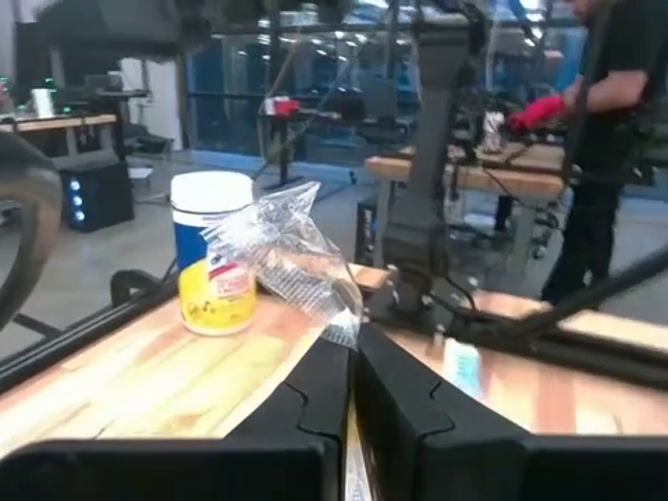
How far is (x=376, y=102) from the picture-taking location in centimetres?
426.2

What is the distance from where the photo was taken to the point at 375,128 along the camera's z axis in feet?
14.020

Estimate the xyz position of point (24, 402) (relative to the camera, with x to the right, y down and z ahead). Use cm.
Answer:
(-34.3, 16.9, 47.6)

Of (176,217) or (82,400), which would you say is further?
(176,217)

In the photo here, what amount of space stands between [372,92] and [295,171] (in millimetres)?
1320

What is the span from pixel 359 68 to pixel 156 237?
2.683m

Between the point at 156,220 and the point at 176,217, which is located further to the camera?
the point at 156,220

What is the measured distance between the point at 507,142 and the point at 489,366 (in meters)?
1.755

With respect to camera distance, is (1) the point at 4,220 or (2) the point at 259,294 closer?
(2) the point at 259,294

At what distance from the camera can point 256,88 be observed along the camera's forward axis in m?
5.063

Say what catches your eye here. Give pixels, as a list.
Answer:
- wrapped toothbrush [285, 272]

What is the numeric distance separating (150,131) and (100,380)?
501.1 centimetres

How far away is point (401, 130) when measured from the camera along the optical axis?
4239 mm

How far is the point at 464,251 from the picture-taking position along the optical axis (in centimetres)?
293.8

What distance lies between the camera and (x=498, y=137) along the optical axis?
6.801 feet

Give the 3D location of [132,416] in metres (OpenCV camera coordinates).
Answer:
(-0.215, 0.178, 0.467)

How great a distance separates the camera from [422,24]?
558mm

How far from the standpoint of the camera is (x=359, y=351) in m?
0.090
